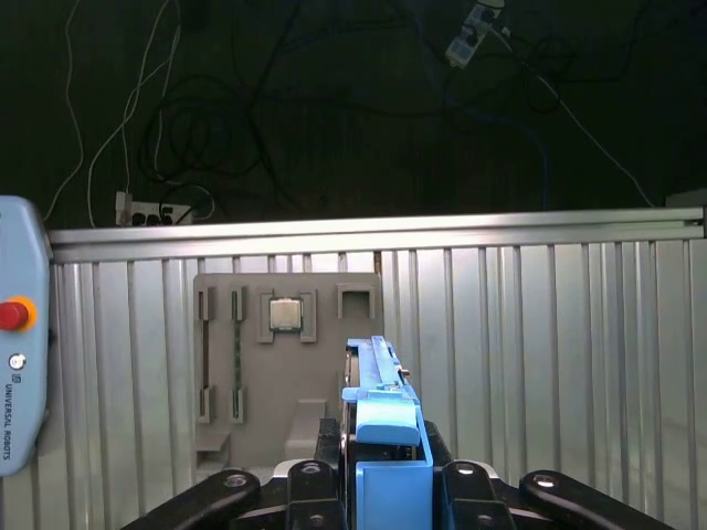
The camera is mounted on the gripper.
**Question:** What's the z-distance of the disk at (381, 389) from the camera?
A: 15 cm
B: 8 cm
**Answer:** A

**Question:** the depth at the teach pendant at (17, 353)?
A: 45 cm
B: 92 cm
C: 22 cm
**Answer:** A

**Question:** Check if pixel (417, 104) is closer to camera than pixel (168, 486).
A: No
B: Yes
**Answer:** A

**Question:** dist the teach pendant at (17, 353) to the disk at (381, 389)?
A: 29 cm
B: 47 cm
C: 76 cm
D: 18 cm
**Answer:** B

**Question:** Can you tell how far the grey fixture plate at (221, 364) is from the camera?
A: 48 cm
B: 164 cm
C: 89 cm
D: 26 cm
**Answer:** A

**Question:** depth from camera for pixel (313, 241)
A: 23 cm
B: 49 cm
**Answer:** B

